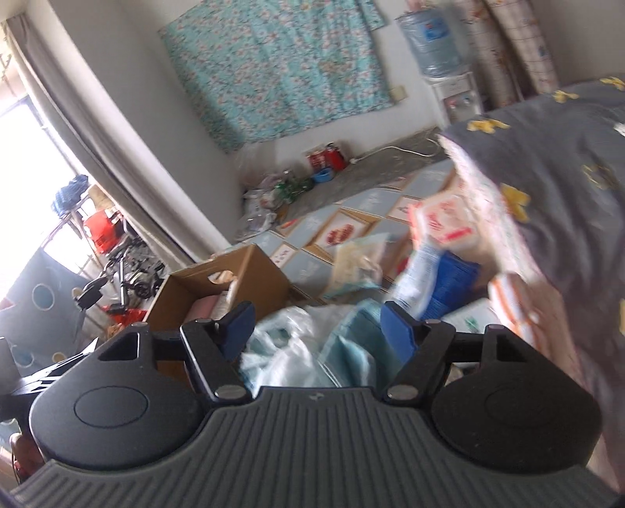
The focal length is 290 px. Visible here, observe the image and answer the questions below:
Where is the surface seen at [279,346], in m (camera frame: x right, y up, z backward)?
(-0.046, -0.132, -0.334)

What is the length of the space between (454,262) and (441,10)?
1.502 metres

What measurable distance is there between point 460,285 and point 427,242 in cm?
7.3

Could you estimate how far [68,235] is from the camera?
6.538 ft

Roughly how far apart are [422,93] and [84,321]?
3.205 metres

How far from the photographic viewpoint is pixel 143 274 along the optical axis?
1.918m

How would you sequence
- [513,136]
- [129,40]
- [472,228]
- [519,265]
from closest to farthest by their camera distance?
[519,265]
[472,228]
[513,136]
[129,40]

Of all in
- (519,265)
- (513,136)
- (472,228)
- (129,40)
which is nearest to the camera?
(519,265)

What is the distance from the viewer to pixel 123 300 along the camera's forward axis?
1.668 metres

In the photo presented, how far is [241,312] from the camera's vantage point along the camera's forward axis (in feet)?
0.381

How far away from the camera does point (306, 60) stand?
5.067 ft

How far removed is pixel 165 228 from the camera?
172.9 centimetres

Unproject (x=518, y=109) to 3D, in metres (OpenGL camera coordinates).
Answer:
(0.416, 0.266, -0.454)

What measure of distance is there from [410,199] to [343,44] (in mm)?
1381

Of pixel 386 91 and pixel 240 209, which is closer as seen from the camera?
pixel 386 91

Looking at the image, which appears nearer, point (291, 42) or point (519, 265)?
point (519, 265)

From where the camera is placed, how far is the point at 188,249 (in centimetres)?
183.8

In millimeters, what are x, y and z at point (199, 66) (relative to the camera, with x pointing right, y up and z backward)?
(-801, 1160, -1616)

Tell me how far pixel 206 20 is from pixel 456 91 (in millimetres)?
1587

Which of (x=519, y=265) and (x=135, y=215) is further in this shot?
(x=135, y=215)

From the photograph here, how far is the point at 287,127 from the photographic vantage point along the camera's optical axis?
6.162ft

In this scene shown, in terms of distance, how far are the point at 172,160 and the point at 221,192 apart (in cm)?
43.9

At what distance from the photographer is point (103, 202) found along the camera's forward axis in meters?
2.211
